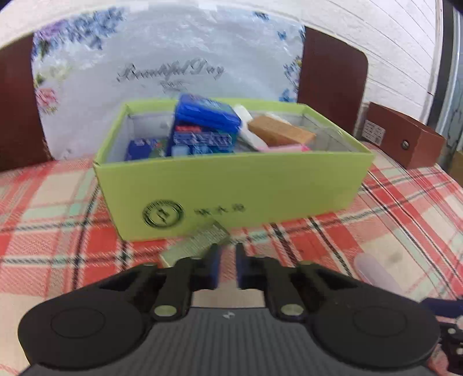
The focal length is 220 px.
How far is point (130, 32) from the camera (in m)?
0.225
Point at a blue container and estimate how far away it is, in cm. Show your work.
Pixel: (206, 125)
Edge pixels: (173, 124), (236, 137)
Size in pixels = sqrt((236 - 173)^2 + (137 - 124)^2) = 64 px
Real size ≈ 5.0 cm
Distance from the camera = focal length * real size / size in pixels = 220 * 5.0 / 64 = 17.2 cm
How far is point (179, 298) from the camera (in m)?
0.068
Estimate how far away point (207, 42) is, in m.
0.273
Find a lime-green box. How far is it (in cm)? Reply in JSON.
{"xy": [158, 197], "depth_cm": 16.0}
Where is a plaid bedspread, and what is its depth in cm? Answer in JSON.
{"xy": [60, 243], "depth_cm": 16.8}
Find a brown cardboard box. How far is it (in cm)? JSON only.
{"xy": [399, 135], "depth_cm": 37.9}
